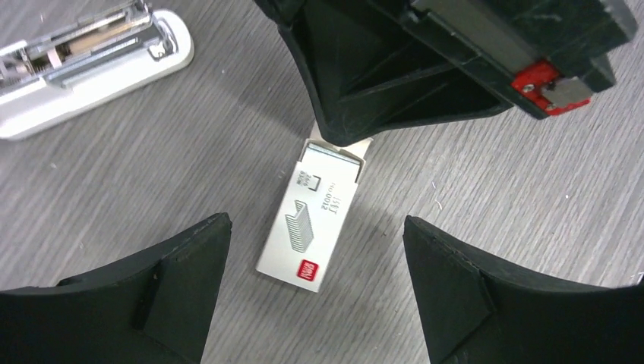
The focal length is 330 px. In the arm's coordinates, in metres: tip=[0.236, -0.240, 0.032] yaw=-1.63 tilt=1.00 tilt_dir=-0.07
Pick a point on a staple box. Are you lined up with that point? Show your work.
Staple box: pixel (307, 228)
Spot straight below the gripper: (314, 223)
Gap right in the image ≈ -0.003 m
Gap up in the image ≈ -0.003 m
Image right, in the arm's axes = (cos(yaw), sin(yaw)) = (cos(-1.63), sin(-1.63)) = (-0.059, -0.998)
Image up, in the arm's axes = (-sin(yaw), cos(yaw)) = (0.998, -0.059)
Move = gap right × image right + gap up × image up = -0.003 × (-0.059, -0.998) + (-0.003) × (0.998, -0.059) = (-0.003, 0.003) m
New position = tip + move = (0.236, -0.240) + (-0.003, 0.003) = (0.233, -0.237) m
Length of the move = √((-0.003)² + 0.003²) = 0.004 m
Lined up (within 0.02 m)? 0.004 < 0.02, so yes
